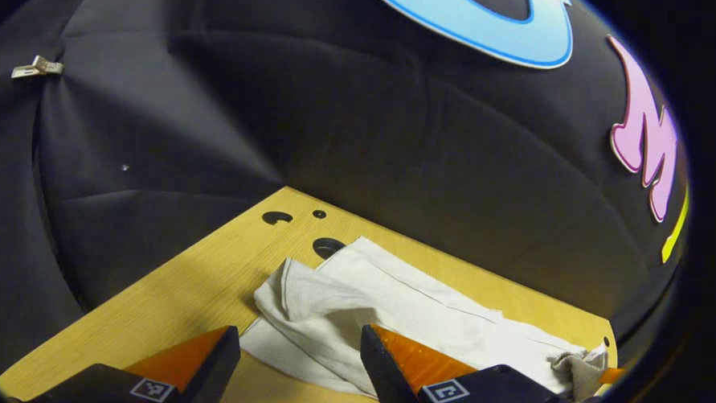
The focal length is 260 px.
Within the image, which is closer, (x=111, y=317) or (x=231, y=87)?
(x=111, y=317)

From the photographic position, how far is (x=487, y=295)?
0.362m

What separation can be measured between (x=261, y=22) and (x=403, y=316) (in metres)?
0.465

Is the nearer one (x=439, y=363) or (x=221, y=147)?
(x=439, y=363)

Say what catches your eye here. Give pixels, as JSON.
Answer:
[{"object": "trousers", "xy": [383, 306]}]

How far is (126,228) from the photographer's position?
346 mm

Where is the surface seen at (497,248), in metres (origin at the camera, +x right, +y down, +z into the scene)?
(0.247, 0.086, 0.396)

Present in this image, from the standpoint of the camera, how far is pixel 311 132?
0.362m

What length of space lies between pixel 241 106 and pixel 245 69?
0.232 feet

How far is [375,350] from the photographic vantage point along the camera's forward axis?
4.58 inches

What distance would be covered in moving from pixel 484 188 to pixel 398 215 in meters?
0.150

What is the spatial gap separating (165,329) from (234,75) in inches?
15.25

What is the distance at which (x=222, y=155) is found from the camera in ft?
1.292

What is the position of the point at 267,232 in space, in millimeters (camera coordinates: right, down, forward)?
(-119, 46, 325)

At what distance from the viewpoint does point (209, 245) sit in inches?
10.18

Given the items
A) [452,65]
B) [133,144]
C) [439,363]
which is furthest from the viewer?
[133,144]

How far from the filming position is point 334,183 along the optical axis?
0.416 metres

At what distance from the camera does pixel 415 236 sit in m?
0.432
